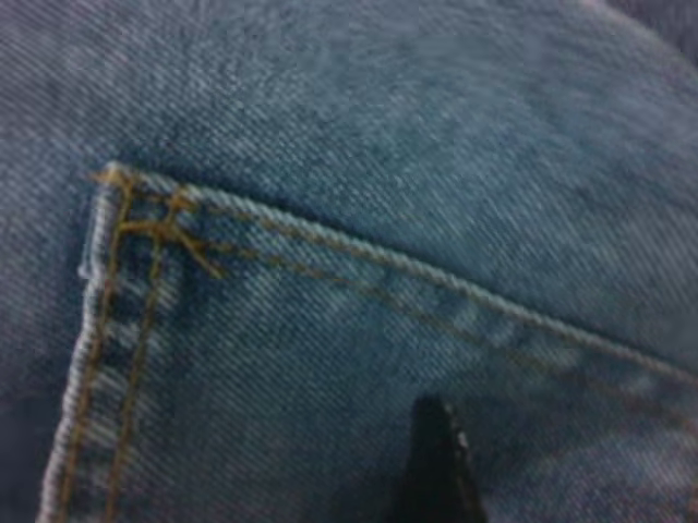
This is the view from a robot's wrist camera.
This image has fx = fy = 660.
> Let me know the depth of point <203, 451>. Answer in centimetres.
11.9 centimetres
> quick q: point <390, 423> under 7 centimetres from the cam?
no
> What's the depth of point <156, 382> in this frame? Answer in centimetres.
11.7 centimetres
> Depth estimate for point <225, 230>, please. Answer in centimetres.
11.8 centimetres
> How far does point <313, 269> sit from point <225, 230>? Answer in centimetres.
1.7 centimetres
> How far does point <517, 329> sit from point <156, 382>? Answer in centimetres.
6.6 centimetres
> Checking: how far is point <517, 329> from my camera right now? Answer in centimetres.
12.3 centimetres
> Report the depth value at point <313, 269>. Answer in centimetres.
11.9 centimetres
